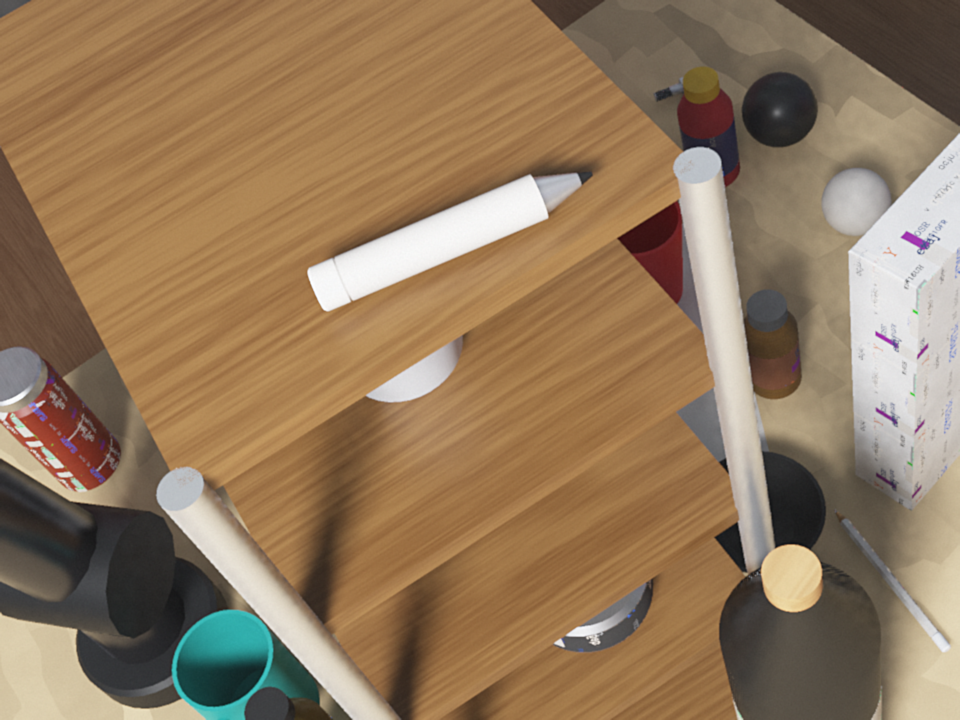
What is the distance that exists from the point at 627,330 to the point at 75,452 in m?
0.665

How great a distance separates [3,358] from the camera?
45.24 inches

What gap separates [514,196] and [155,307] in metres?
0.153

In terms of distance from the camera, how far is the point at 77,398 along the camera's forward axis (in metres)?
1.189

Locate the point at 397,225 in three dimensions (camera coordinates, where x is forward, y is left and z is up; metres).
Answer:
(0.563, 0.033, 0.053)

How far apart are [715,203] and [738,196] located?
723mm

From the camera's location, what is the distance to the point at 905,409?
94.8cm

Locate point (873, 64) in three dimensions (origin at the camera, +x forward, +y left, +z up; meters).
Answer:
(2.319, -0.643, 0.483)

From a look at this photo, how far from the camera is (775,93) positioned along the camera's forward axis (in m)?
1.225

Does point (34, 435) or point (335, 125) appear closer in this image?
point (335, 125)

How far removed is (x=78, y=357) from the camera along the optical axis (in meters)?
2.371

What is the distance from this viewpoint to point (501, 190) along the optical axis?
0.536 metres

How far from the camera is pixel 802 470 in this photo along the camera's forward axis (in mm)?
1060

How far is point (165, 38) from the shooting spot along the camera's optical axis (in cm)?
65.9

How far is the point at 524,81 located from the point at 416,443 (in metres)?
0.183

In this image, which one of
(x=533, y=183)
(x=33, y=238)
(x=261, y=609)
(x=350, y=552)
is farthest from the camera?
(x=33, y=238)

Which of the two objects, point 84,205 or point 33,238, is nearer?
point 84,205
